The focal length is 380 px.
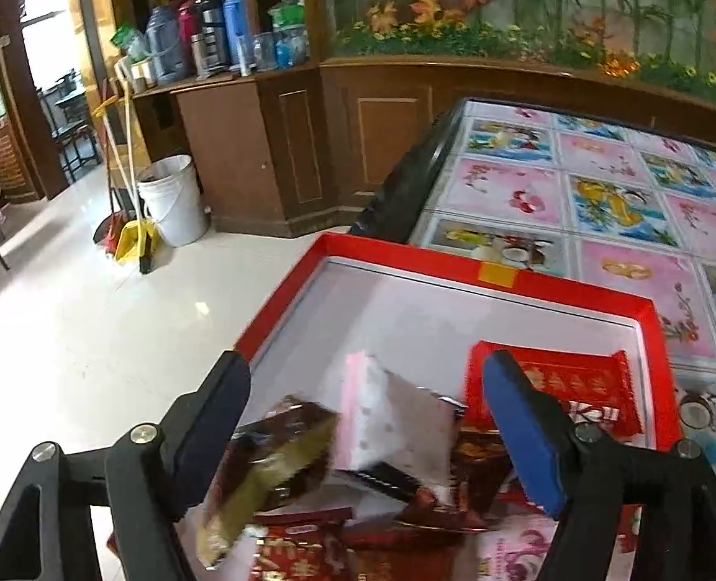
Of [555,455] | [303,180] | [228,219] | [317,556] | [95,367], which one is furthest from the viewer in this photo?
[228,219]

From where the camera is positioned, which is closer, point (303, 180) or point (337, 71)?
point (337, 71)

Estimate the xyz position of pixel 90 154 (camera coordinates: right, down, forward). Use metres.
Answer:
(-2.747, -1.305, 3.032)

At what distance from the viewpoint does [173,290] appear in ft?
4.959

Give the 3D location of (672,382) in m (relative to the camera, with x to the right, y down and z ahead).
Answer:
(0.189, 0.062, 0.169)

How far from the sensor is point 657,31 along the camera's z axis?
825mm

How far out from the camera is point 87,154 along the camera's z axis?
3003mm

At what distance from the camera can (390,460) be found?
12.8cm

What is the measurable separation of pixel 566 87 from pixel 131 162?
1901 mm

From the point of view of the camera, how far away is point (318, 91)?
4.337ft

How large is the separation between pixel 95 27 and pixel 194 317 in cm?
157.0

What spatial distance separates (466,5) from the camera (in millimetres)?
1005

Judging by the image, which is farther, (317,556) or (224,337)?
(224,337)

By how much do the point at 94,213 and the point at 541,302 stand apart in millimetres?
2794

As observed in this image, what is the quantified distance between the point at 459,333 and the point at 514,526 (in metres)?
0.137

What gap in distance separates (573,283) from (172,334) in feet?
4.575

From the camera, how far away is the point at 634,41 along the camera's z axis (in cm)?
89.4

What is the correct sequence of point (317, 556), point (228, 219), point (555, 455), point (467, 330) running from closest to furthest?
point (555, 455) < point (317, 556) < point (467, 330) < point (228, 219)

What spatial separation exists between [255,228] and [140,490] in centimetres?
173.2

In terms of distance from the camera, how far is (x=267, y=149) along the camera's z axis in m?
1.396

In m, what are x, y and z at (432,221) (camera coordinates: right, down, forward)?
(0.073, -0.067, 0.369)

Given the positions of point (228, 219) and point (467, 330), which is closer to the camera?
point (467, 330)

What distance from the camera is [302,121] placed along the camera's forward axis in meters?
1.379
